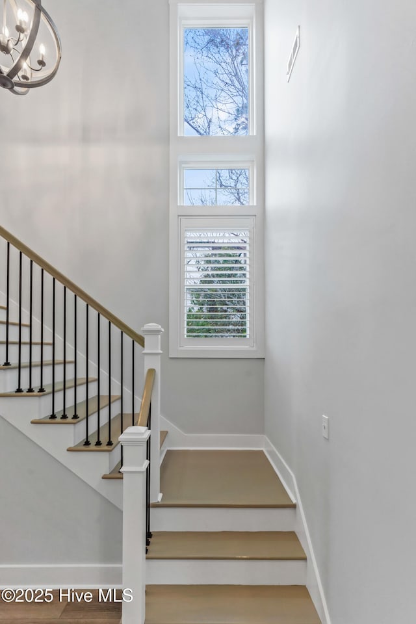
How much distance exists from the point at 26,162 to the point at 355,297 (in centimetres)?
370

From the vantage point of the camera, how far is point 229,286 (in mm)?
4031

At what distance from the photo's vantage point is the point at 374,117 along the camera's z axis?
4.70 ft

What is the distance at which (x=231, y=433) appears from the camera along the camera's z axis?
3.98 metres

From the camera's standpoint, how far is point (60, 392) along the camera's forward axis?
3162 mm

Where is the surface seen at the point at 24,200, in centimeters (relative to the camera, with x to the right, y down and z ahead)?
(-182, -111, 407)

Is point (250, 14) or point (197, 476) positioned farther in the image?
point (250, 14)

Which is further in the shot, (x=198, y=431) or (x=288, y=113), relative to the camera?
(x=198, y=431)

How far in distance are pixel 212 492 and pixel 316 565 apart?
879 millimetres

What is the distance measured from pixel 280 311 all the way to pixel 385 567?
2.08 meters

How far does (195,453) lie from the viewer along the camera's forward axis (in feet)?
12.5

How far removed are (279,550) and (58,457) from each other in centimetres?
153

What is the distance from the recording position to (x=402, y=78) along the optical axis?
1.23 m

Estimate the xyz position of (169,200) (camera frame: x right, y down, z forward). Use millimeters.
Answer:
(-385, -1108, 4074)

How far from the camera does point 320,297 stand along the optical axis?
2.12 m

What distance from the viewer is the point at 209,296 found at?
4051 mm

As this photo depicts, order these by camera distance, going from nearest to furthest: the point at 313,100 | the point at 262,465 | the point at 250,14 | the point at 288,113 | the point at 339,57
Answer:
the point at 339,57 < the point at 313,100 < the point at 288,113 < the point at 262,465 < the point at 250,14

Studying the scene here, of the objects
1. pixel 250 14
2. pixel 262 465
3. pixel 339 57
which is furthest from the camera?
pixel 250 14

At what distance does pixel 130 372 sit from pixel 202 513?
1670mm

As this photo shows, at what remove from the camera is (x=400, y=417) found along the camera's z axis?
49.0 inches

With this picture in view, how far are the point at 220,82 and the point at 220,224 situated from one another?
156 centimetres

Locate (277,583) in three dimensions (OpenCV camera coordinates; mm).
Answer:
(403, 1581, 2387)

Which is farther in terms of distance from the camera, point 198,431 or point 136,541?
point 198,431
